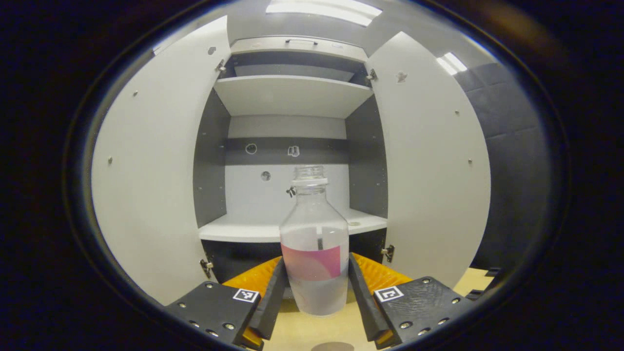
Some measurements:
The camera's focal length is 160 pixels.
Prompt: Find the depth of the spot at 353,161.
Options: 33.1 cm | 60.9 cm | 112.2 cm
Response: 60.9 cm

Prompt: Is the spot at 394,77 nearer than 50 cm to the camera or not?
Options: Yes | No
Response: Yes

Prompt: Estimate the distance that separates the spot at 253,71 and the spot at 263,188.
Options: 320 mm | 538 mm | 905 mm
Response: 538 mm

